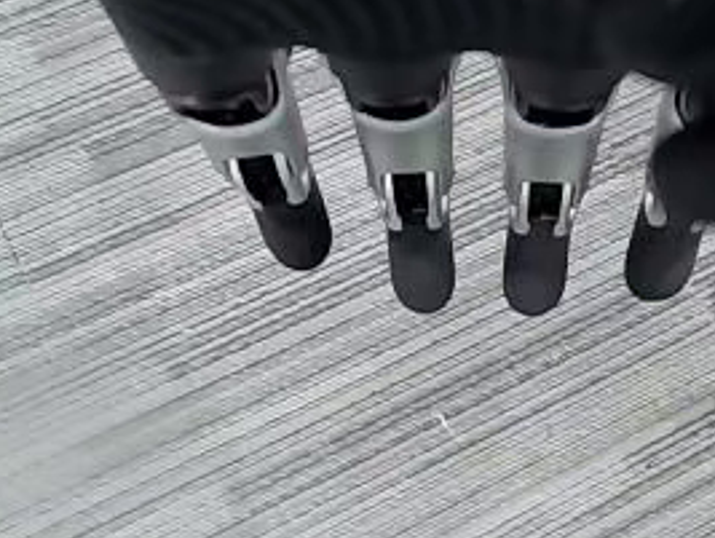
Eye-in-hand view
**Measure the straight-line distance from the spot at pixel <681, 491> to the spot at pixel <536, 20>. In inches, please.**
22.6 inches

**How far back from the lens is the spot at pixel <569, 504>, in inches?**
22.6 inches

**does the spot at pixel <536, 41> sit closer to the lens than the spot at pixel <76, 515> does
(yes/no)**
Yes

